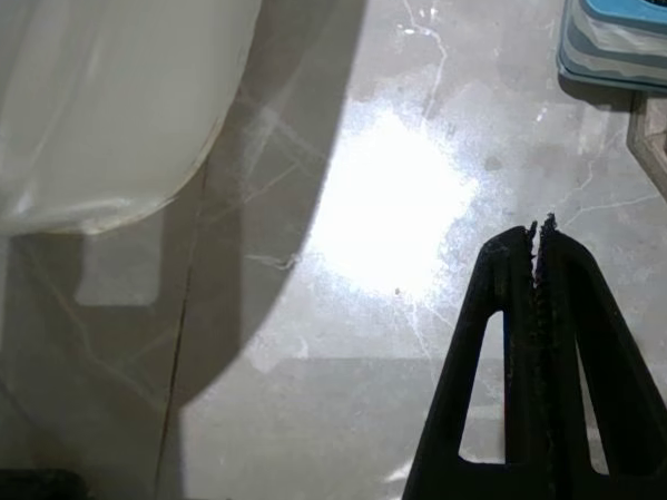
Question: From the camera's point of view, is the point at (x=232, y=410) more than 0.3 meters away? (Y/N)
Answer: Y

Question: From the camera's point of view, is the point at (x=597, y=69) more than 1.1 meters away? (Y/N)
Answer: N

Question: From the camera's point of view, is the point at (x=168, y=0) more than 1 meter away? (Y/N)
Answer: N

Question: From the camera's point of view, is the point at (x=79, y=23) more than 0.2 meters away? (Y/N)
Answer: Y

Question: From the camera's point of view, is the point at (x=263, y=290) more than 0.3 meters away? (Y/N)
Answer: Y

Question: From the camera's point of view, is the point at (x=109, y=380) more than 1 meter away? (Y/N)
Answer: N

